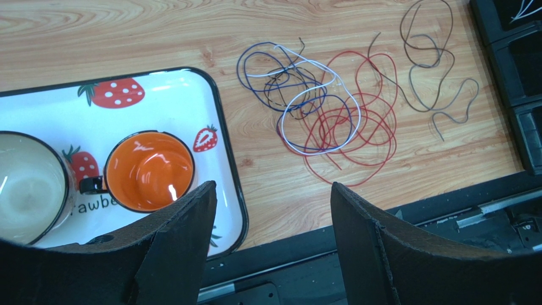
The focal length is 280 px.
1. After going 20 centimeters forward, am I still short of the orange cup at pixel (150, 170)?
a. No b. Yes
a
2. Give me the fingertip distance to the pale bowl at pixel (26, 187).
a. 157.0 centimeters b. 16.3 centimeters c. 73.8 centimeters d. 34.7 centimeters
d
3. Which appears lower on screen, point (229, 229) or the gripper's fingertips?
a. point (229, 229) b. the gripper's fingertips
a
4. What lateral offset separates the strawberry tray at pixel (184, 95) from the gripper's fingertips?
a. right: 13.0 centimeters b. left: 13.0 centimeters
b
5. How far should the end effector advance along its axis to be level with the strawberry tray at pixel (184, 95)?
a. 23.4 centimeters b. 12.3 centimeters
a
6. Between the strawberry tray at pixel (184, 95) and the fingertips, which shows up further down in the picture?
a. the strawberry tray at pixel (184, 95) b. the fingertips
b
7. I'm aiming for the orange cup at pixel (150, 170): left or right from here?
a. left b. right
a
